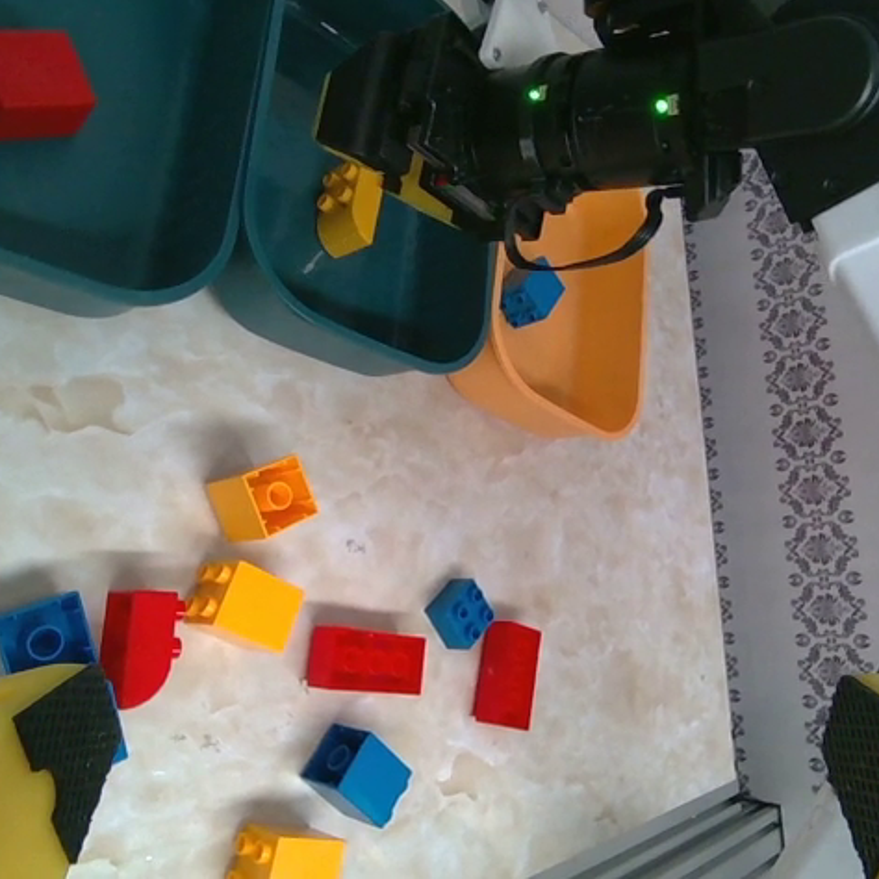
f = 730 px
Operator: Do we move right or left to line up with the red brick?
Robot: left
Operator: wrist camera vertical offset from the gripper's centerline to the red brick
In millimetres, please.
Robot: up 73 mm
